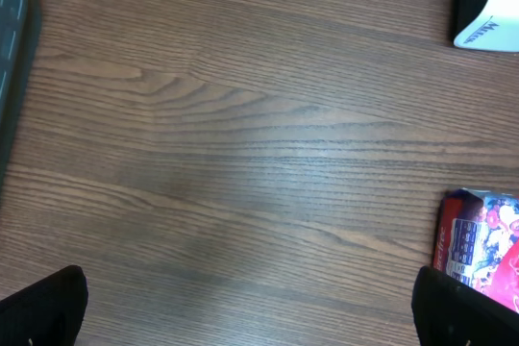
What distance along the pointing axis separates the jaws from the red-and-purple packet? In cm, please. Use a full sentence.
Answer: To be level with the red-and-purple packet, the gripper must still advance 14.6 cm.
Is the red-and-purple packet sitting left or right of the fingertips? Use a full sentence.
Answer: To line up with the red-and-purple packet, the gripper must shift right.
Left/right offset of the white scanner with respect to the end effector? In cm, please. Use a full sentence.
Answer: Centering the tool tip on the white scanner calls for a sideways translation of 23.6 cm to the right.
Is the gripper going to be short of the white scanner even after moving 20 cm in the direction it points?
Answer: yes
